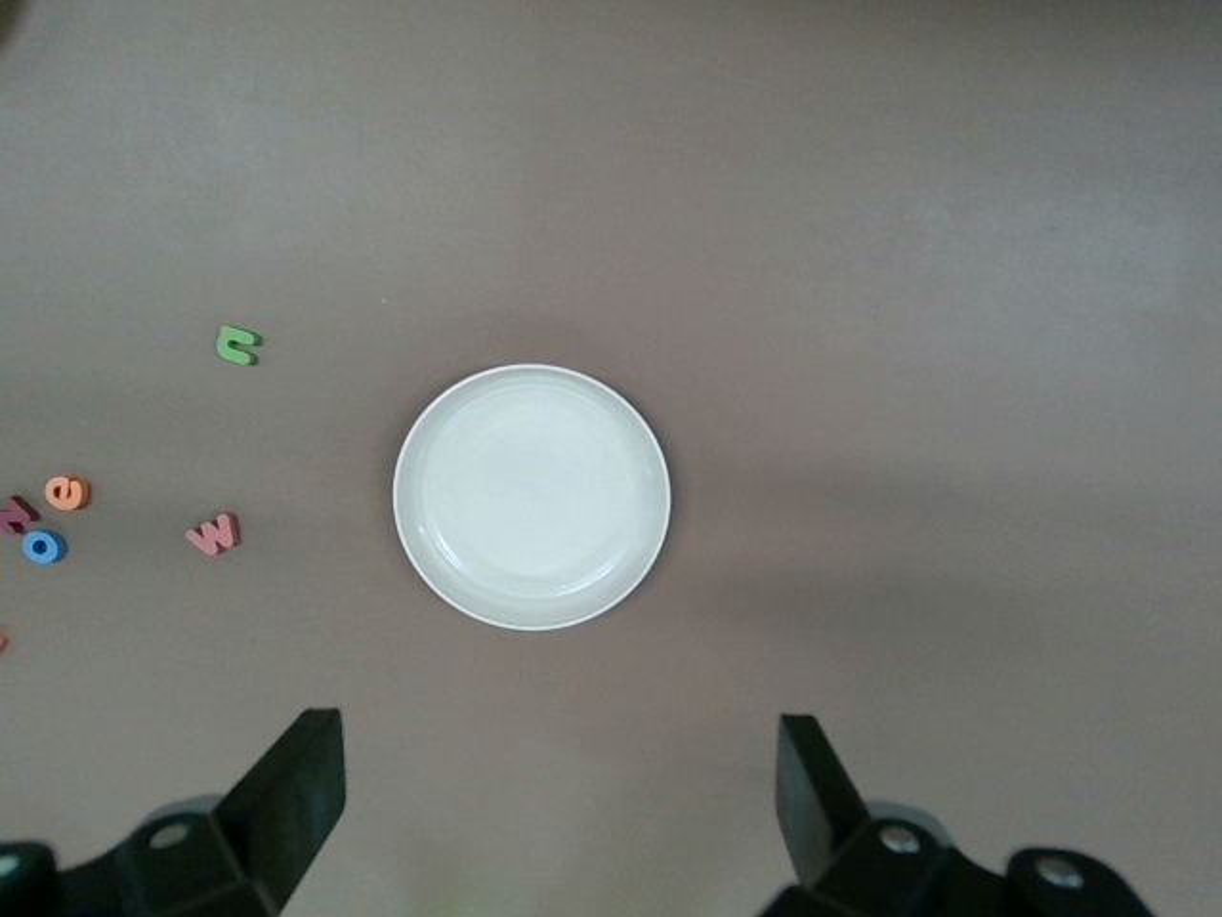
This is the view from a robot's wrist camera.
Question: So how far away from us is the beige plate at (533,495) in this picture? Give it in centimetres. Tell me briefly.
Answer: Looking through the camera, the beige plate at (533,495) is about 54.8 cm away.

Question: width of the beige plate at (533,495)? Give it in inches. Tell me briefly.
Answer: Width-wise, the beige plate at (533,495) comes in at 7.9 in.

